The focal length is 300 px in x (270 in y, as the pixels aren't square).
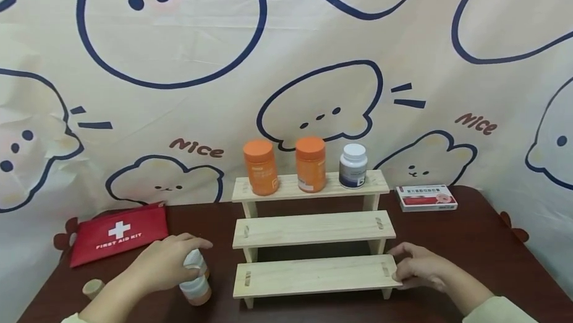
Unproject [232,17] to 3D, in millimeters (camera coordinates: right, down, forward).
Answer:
(-81, -242, 441)

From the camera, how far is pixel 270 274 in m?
0.55

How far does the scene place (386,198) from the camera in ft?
2.51

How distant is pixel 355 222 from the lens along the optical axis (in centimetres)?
56.0

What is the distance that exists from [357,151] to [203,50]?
319 millimetres

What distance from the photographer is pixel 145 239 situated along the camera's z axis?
681 mm

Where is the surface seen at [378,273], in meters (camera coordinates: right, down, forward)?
(0.165, 0.222, 0.530)

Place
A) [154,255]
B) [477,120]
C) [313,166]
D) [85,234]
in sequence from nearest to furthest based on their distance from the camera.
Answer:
[154,255] < [313,166] < [477,120] < [85,234]

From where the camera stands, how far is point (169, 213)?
0.76 m

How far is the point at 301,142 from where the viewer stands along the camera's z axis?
20.28 inches

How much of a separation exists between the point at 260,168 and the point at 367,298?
0.34m

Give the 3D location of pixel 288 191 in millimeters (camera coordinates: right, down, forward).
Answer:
(5, 63, 560)

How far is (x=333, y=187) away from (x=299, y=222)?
0.10 m

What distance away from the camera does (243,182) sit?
0.59m

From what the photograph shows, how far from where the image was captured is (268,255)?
28.02 inches

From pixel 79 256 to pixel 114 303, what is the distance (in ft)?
1.15

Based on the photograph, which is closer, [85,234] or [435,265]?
[435,265]

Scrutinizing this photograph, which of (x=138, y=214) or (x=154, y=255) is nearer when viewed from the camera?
(x=154, y=255)

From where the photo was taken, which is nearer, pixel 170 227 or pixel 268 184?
pixel 268 184

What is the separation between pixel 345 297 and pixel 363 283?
0.219 feet

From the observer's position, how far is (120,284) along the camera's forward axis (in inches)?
15.35

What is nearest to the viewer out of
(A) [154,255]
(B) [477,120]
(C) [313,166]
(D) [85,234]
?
(A) [154,255]

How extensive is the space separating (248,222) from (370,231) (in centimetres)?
22.9
